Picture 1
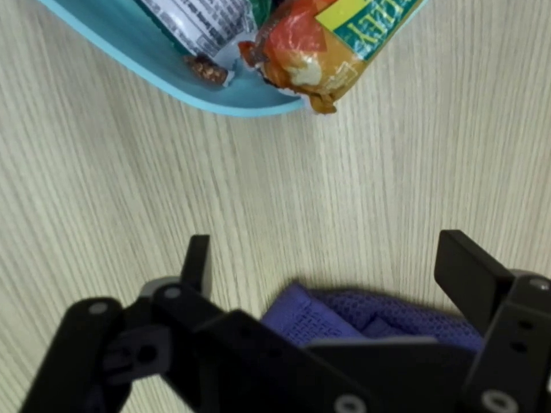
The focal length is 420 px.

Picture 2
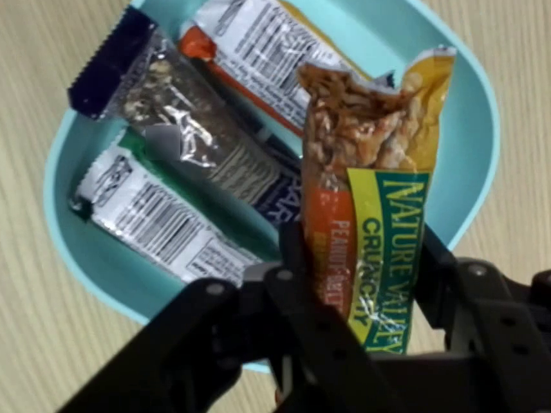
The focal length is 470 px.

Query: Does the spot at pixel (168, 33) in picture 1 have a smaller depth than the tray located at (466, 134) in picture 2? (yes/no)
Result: Yes.
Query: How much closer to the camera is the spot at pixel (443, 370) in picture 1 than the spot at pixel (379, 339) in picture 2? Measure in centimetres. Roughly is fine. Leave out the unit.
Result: 6
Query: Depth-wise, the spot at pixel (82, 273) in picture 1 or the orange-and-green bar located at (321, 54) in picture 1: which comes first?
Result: orange-and-green bar located at (321, 54) in picture 1
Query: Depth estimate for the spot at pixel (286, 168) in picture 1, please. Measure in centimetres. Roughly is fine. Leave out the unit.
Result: 23
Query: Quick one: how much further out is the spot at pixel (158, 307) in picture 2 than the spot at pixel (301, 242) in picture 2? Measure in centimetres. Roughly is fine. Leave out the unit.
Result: 8
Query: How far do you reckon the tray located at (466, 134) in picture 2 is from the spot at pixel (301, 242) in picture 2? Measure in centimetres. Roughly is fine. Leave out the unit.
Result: 13
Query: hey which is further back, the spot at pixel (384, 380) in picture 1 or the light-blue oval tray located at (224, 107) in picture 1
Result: light-blue oval tray located at (224, 107) in picture 1
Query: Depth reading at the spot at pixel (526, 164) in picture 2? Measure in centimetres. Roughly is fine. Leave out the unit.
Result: 27
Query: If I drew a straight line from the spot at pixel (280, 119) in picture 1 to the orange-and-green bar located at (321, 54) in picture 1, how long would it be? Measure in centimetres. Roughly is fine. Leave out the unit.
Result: 6
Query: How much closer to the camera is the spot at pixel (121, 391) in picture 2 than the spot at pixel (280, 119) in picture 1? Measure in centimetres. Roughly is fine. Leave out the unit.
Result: 13
